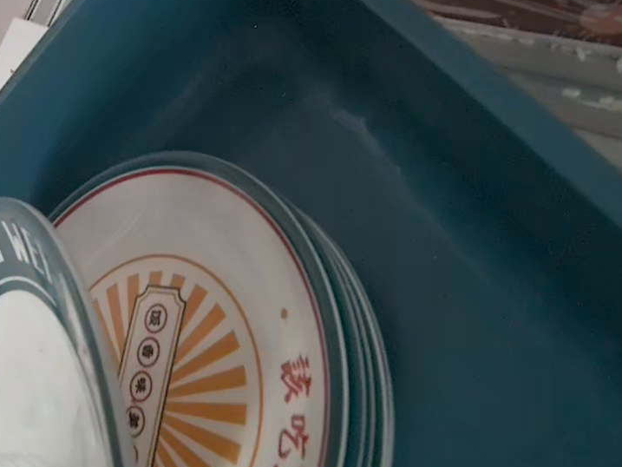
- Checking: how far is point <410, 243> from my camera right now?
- 0.228 metres
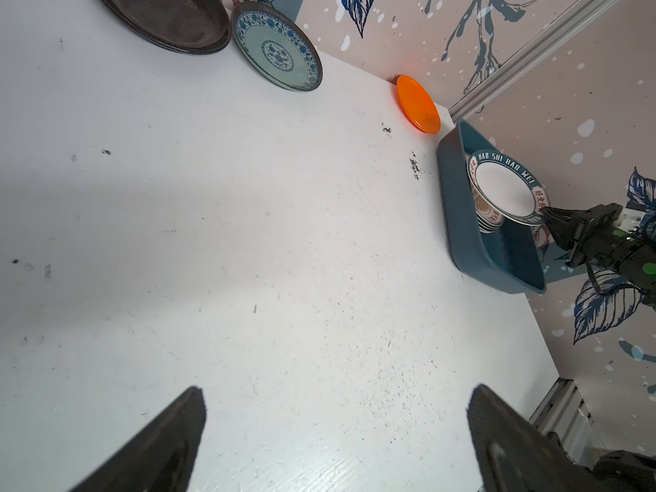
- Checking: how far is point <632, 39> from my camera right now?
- 0.533 metres
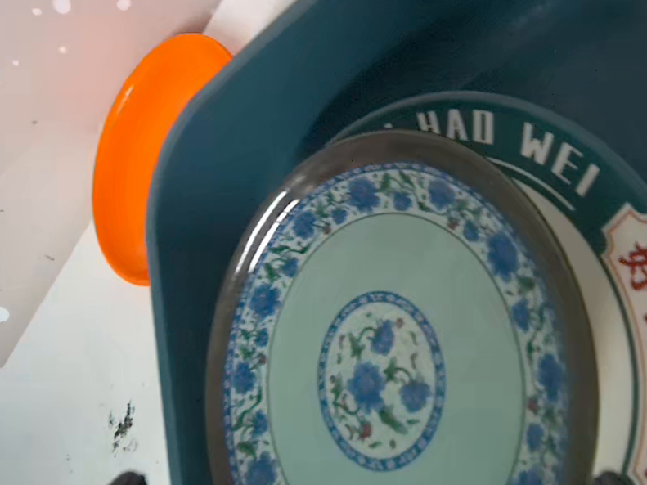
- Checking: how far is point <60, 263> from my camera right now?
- 0.463 metres
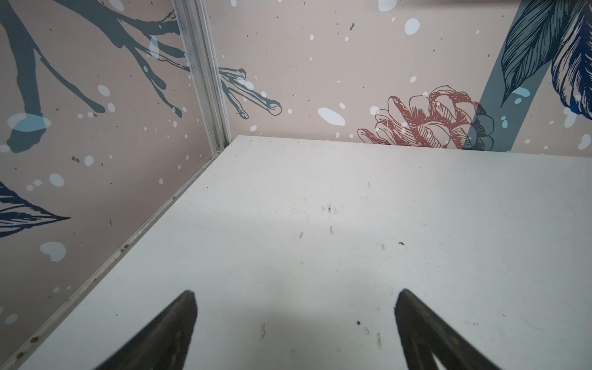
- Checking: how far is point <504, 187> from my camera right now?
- 0.326 metres
